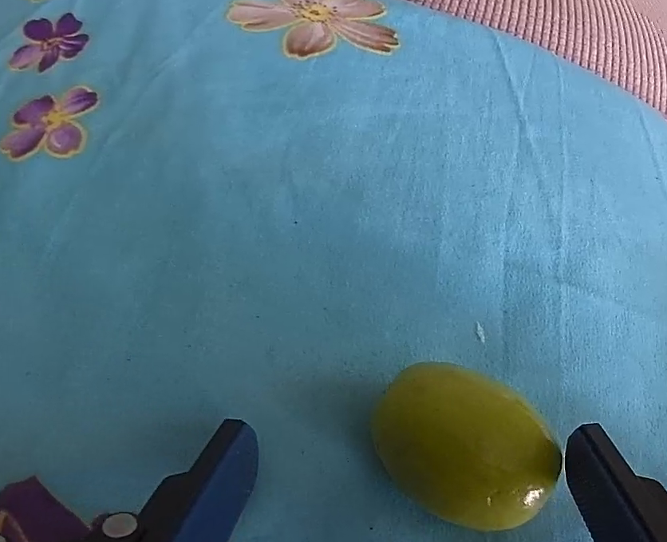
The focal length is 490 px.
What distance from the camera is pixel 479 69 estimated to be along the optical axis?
22.8 cm

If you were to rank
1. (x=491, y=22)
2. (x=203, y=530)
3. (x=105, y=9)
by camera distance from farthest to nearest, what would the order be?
(x=491, y=22)
(x=105, y=9)
(x=203, y=530)

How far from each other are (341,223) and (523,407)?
0.274 feet

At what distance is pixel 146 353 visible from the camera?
128 mm

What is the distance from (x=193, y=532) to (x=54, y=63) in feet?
0.666

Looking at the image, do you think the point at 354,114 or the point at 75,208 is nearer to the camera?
the point at 75,208

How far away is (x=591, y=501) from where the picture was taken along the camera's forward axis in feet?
0.284

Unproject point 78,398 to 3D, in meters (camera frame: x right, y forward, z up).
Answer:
(-0.070, 0.117, -0.033)

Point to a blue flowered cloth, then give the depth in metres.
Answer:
(257, 211), 0.159 metres

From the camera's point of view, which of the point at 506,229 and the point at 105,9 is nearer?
the point at 506,229

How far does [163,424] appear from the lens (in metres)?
0.118

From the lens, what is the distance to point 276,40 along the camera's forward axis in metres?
0.211

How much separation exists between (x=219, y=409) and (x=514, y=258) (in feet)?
0.369

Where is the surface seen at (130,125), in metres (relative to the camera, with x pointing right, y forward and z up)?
(-0.078, 0.169, 0.055)

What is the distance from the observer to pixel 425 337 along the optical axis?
0.145m

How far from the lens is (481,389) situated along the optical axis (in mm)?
111

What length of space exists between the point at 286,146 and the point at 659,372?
16.4 centimetres

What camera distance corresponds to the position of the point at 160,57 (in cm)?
19.3
